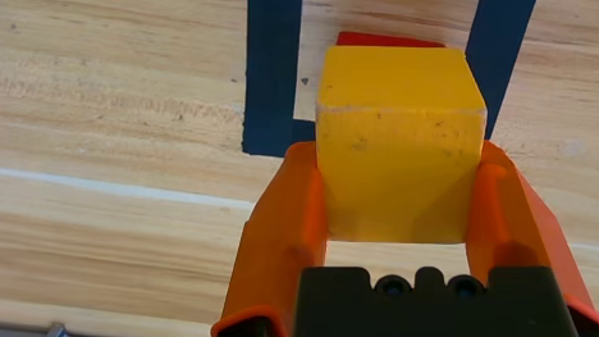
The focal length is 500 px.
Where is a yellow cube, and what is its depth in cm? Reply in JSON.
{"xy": [399, 112], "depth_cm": 12.1}
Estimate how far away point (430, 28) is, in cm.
18.4
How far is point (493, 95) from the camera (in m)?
0.20
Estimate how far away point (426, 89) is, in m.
0.13
